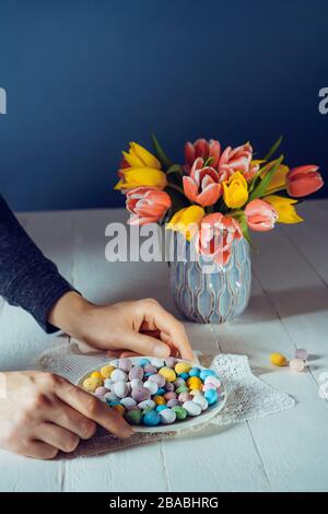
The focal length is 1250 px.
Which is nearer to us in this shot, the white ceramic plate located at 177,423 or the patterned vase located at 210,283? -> The white ceramic plate, by the look of it.
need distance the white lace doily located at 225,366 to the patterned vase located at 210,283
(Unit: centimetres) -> roughly 20.2 cm
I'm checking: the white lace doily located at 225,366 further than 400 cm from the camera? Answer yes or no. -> No.
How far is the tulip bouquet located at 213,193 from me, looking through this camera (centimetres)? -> Around 183.1 cm.
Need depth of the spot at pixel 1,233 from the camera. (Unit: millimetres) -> It's roughly 1920 mm from the lens.
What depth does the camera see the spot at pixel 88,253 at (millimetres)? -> Roughly 2338 mm from the viewpoint.
